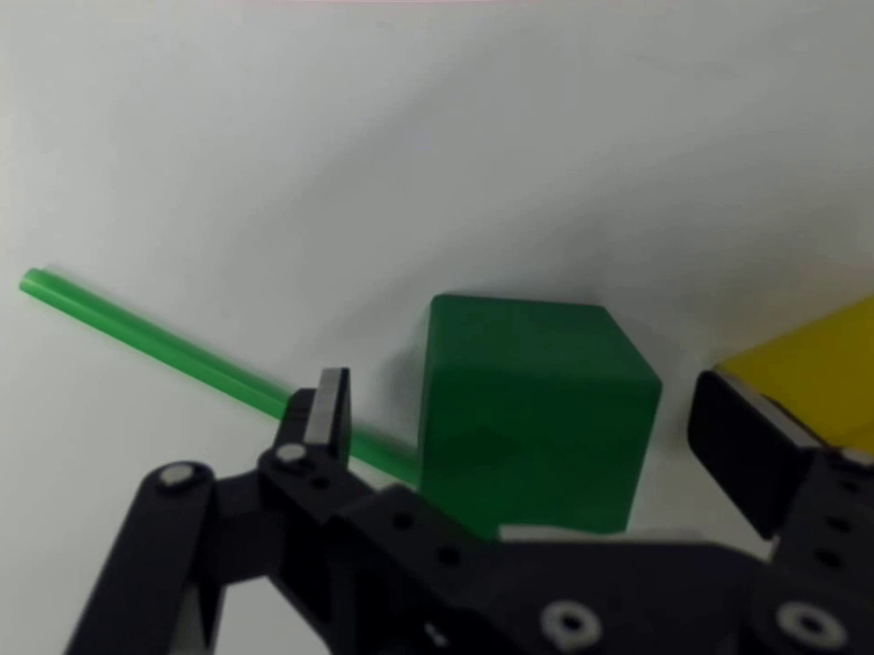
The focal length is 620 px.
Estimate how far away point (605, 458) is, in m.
0.149
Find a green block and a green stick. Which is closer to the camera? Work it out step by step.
Green block: at (540, 408), depth ~ 14.6 cm
Green stick: at (157, 351), depth ~ 18.6 cm
Compare the depths: 14.6 < 18.6
Closer to the camera: green block
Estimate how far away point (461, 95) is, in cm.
15.8
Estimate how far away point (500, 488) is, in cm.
15.5
